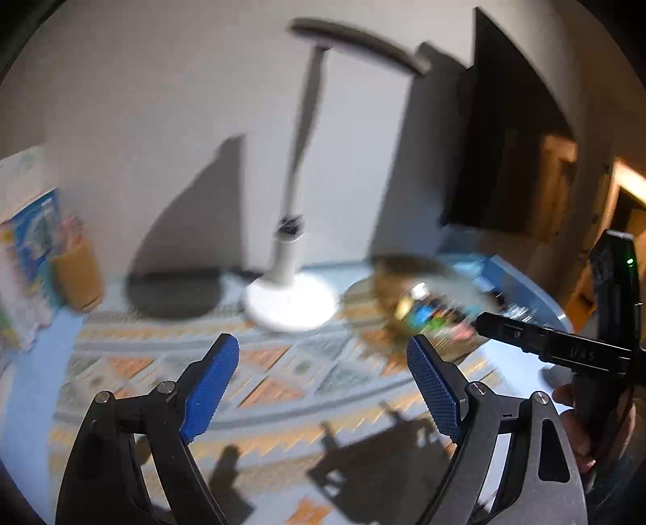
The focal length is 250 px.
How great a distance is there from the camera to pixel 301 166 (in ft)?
1.104

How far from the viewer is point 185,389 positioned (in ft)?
0.235

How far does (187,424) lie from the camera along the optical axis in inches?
2.37

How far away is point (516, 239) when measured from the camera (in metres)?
0.802

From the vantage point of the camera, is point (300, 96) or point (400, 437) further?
point (300, 96)

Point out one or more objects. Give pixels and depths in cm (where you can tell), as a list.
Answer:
- orange cup [77,275]
- patterned cloth [283,376]: 30.3 cm

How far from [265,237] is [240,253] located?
2.29 inches

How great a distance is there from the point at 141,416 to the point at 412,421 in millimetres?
308

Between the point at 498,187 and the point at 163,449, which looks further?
the point at 498,187

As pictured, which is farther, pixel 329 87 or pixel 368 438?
pixel 329 87

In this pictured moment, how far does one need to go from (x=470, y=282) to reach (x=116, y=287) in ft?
2.412

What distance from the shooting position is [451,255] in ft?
1.979

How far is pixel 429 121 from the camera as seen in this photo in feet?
1.398

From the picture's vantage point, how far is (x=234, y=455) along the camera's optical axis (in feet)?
0.643

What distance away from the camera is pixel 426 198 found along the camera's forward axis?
21.00 inches

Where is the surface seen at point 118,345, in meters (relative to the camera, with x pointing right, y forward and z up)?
(-0.303, 0.268, -0.113)

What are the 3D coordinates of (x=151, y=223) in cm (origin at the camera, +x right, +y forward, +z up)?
(-29.7, 35.9, 8.1)

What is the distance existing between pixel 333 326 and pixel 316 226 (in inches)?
7.72
